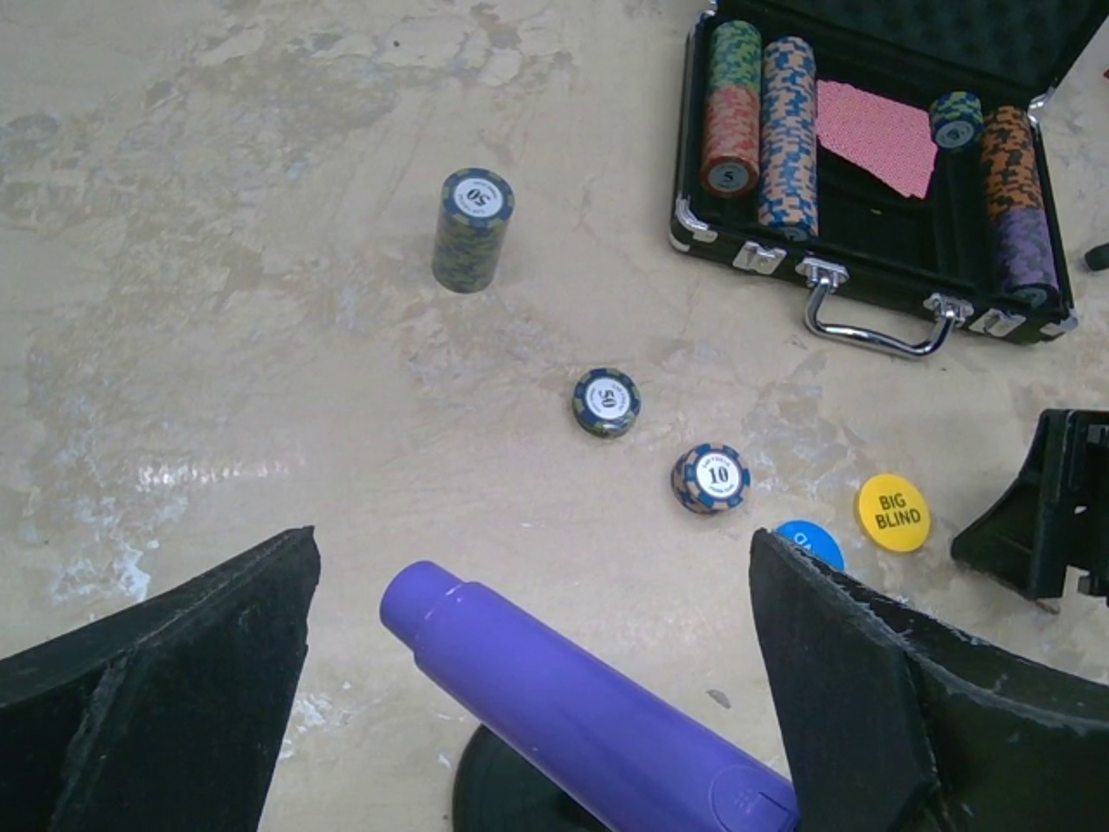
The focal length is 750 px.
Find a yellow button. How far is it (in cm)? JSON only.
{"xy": [894, 519], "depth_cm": 46.2}
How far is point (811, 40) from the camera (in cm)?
57.2
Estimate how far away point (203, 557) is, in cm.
36.4
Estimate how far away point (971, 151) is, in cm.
58.9
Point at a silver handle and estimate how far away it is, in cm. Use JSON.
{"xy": [952, 311], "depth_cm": 50.0}
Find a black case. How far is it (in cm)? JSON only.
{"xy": [900, 255], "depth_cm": 54.3}
